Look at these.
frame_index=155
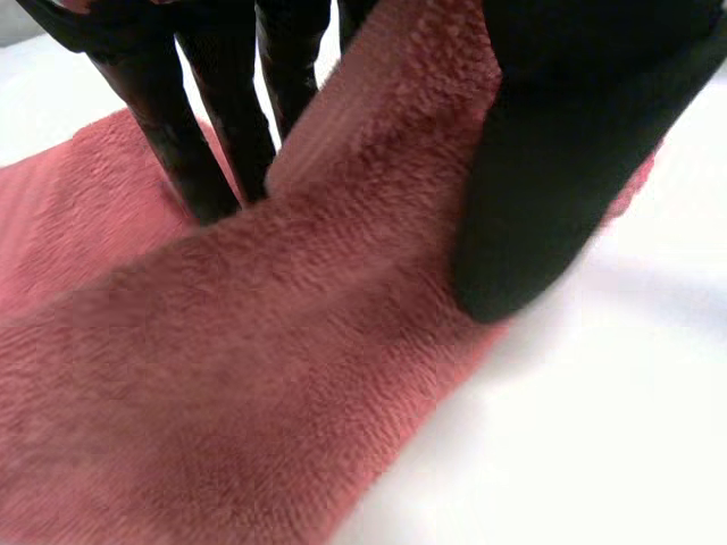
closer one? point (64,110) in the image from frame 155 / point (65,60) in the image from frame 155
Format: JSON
{"result": "point (64,110) in the image from frame 155"}

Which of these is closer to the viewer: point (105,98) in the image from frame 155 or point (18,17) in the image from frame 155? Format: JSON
{"result": "point (105,98) in the image from frame 155"}

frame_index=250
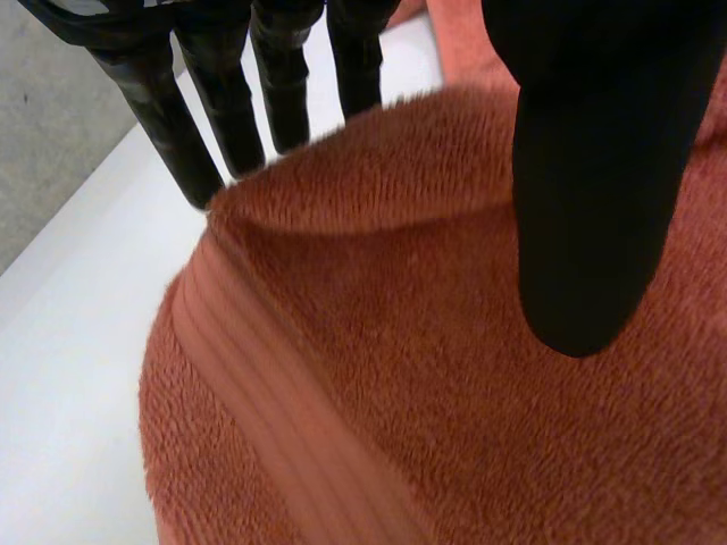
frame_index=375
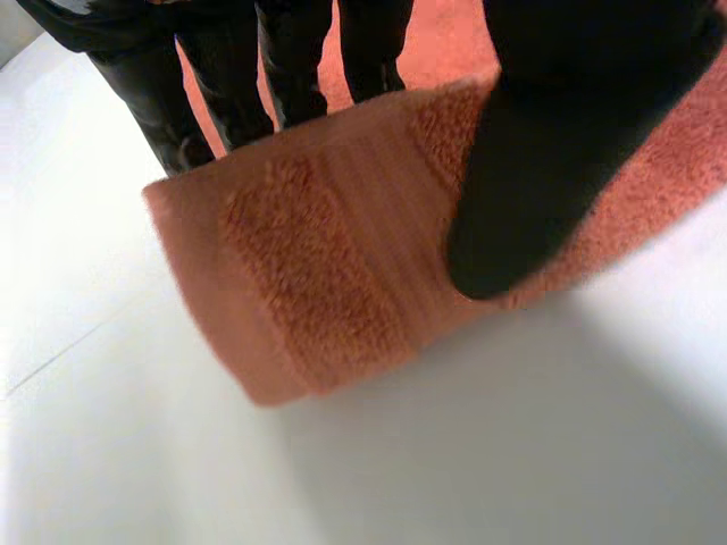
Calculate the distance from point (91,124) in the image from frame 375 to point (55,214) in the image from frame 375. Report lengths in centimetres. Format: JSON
{"result_cm": 9.5}

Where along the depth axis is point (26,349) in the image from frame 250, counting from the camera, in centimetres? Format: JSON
{"result_cm": 38.8}

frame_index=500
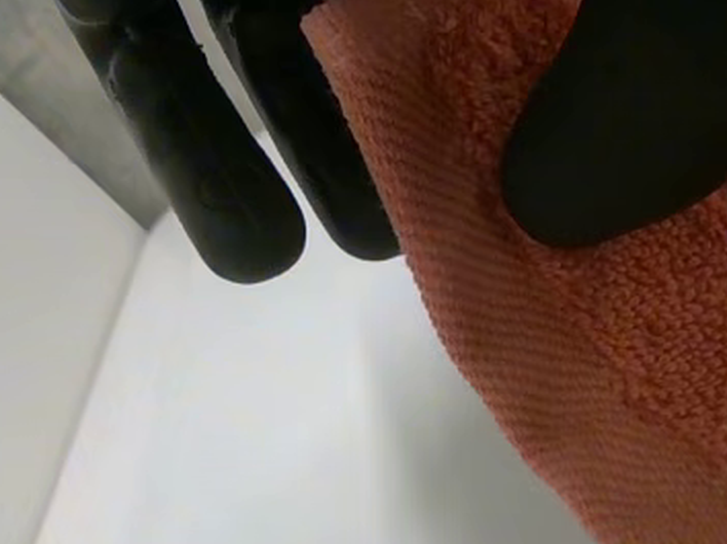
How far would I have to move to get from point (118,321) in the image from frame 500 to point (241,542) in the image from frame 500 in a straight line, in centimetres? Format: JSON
{"result_cm": 28.1}

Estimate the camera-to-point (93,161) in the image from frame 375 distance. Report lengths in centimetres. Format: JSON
{"result_cm": 32.8}

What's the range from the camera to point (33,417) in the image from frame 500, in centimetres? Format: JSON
{"result_cm": 39.7}

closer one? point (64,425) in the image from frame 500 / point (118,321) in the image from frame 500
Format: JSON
{"result": "point (64,425) in the image from frame 500"}

